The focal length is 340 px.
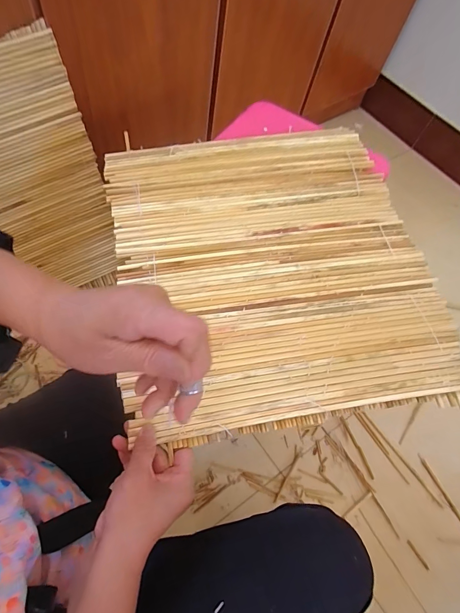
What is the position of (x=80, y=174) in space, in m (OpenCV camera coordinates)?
(-0.320, -0.268, 0.739)

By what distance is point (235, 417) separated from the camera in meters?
0.34

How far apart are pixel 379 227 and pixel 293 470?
1.774 ft

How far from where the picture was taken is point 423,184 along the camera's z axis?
1.36m

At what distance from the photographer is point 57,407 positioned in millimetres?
417

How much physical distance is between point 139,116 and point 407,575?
116.5cm

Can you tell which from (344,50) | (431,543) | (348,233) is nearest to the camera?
(348,233)

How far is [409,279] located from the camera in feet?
1.59

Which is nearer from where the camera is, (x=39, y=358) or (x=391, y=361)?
(x=391, y=361)

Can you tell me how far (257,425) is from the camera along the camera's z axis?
0.34 metres

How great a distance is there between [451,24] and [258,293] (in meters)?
1.31

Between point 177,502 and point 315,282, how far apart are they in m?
0.31

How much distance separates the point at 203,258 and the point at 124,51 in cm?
56.0

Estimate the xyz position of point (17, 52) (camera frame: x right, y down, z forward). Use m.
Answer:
(-0.353, -0.407, 0.594)

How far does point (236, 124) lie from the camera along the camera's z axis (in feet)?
2.03

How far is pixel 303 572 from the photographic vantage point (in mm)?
275

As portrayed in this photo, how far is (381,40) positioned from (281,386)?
1.39m

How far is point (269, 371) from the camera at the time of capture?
375 mm

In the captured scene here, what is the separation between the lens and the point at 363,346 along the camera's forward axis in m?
0.42

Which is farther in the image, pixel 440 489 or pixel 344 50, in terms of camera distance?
pixel 344 50

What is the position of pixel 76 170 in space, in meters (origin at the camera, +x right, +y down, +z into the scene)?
(-0.326, -0.274, 0.732)

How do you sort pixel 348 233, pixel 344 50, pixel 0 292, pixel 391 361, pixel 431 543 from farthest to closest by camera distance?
pixel 344 50 → pixel 431 543 → pixel 348 233 → pixel 391 361 → pixel 0 292

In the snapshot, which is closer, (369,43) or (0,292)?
(0,292)
